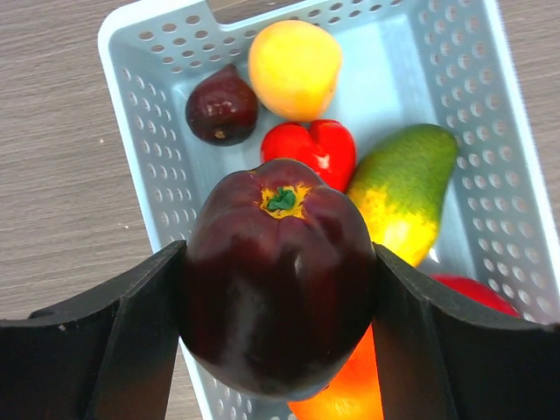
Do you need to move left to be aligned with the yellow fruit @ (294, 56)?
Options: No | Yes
No
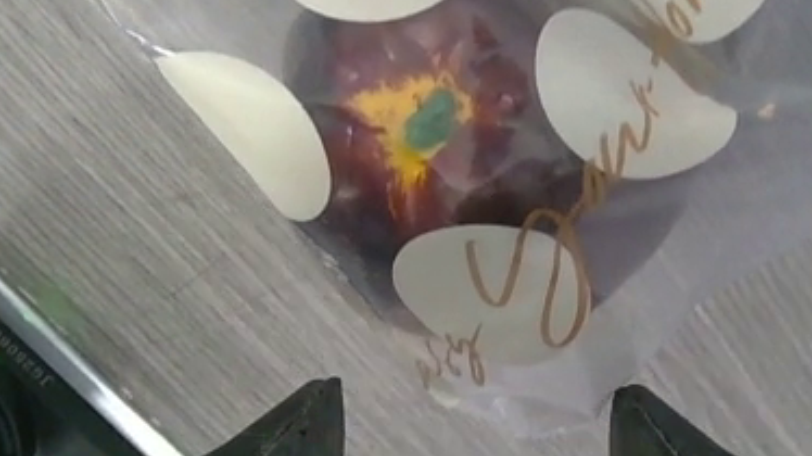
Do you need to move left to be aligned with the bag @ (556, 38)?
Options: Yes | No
No
